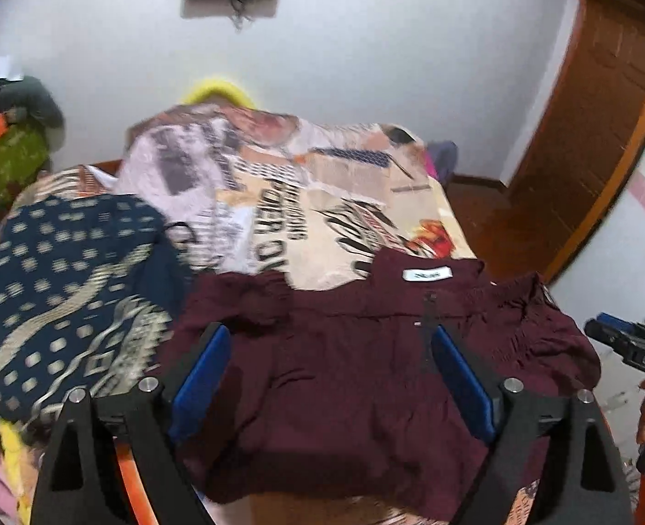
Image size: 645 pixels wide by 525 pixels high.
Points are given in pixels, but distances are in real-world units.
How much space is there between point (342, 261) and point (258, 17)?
3.828 ft

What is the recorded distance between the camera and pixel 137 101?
0.935 meters

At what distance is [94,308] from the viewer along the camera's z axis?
169mm

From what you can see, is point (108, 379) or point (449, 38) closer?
point (108, 379)

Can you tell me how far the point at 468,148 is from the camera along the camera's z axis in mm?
1633

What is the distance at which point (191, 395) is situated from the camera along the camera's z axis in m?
0.075

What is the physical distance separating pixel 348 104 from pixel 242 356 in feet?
4.502

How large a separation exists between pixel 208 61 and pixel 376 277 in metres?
1.217

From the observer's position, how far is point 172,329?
177mm

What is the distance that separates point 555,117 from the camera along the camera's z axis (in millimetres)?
1271

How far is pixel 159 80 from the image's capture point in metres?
0.910

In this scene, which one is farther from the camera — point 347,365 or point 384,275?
point 384,275

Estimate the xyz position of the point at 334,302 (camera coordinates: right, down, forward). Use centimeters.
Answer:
(1.2, 4.2, 29.3)

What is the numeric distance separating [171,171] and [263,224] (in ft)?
0.687

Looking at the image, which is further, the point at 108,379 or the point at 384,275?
the point at 384,275

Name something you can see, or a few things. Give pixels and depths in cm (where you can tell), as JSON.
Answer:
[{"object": "newspaper-print bedspread", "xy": [285, 203]}, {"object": "door", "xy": [597, 106]}, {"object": "maroon garment", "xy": [358, 368], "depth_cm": 24.2}, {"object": "white neck label", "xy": [426, 275], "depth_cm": 34.0}, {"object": "navy patterned garment", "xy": [73, 285]}]

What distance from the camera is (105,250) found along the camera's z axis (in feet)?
0.692

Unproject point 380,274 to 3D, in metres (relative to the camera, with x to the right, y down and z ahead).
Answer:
(0.062, 0.014, 0.302)
